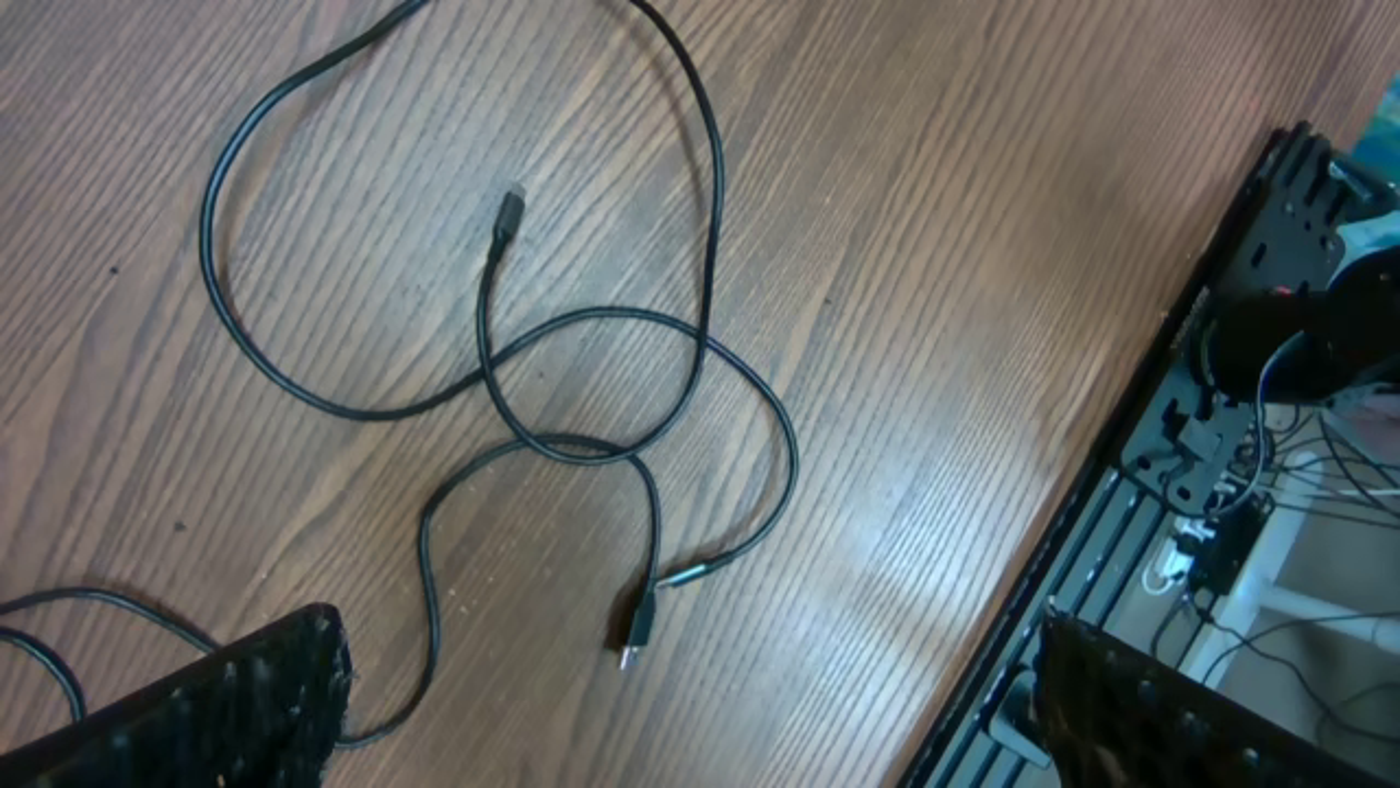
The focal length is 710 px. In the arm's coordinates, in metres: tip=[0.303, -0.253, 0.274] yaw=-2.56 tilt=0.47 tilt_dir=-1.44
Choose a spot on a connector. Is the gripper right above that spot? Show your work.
Connector: at (644, 613)
Spot straight below the gripper: (583, 439)
Offset right in the image ≈ 0.031 m
Offset up in the image ≈ -0.091 m
Image right, in the arm's axes = (cos(yaw), sin(yaw)) = (cos(-2.56), sin(-2.56)) = (-0.836, -0.549)
Image up, in the arm's axes = (-sin(yaw), cos(yaw)) = (0.549, -0.836)
Move = offset right × image right + offset up × image up = 0.031 × (-0.836, -0.549) + (-0.091) × (0.549, -0.836) = (-0.076, 0.059) m
Target = tip + move = (0.303, -0.253) + (-0.076, 0.059) = (0.227, -0.194) m
Length of the move = √((-0.076)² + 0.059²) = 0.096 m
Lined up (within 0.02 m)? 0.096 ≥ 0.02, so no
